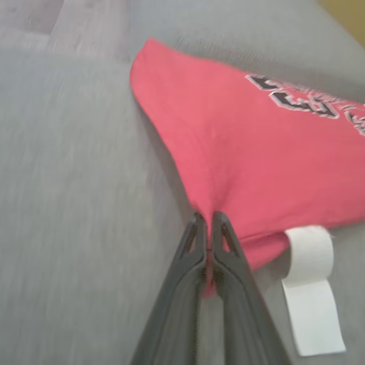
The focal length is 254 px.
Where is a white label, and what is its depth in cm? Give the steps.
Position in the image: (311, 290)
Endpoints: (302, 228), (318, 354)
Size in the image = sqrt((318 - 302)^2 + (354 - 228)^2) = 127 px
Physical size: about 5.9 cm
Distance from the camera = focal length * physical size / size in the image = 254 * 5.9 / 127 = 11.8 cm
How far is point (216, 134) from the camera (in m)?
0.176
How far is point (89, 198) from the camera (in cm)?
13.0
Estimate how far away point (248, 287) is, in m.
0.068
